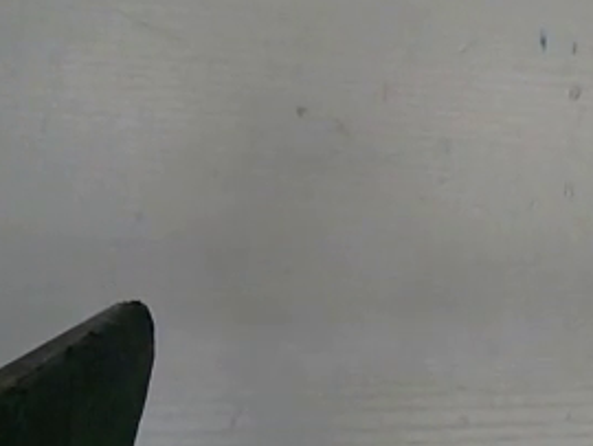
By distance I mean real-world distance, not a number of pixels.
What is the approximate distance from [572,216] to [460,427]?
7.3 centimetres

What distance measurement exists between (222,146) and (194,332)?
55 millimetres

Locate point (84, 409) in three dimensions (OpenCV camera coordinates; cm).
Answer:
(-2.9, 2.6, 12.7)

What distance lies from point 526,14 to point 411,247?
0.080 m

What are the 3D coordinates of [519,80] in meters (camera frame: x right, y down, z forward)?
(0.068, -0.044, 0.256)

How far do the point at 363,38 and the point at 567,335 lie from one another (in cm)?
11.1

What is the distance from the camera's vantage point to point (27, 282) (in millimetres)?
259

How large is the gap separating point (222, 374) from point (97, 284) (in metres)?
0.044

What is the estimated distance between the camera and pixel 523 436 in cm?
25.9

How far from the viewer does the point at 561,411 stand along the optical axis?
0.259 meters

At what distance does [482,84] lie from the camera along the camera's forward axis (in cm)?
25.6

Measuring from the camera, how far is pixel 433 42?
0.838ft

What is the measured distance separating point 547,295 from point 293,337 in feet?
0.257

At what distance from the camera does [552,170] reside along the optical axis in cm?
25.7

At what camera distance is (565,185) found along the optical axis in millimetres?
257

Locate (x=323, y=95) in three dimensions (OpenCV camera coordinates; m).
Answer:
(0.009, -0.038, 0.256)

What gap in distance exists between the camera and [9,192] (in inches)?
10.17

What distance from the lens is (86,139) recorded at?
0.258 meters
